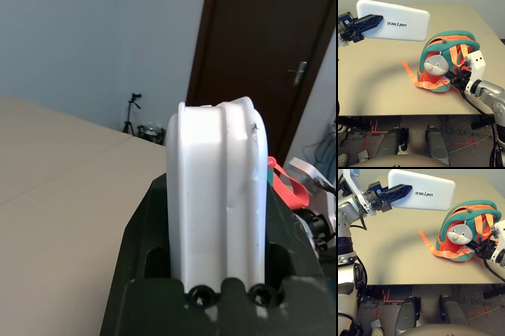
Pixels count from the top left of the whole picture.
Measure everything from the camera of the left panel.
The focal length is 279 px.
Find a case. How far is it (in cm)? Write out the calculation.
Location: (219, 174)
Opposite edges: (167, 195), (266, 193)
Apparent size = √((266 - 167)² + (195 - 193)²) = 99 px
Physical size ≈ 2.7 cm
Distance = focal length · physical size / apparent size = 279 · 2.7 / 99 = 7.6 cm
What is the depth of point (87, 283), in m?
0.402
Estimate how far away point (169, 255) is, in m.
0.080
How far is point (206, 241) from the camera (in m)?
0.076
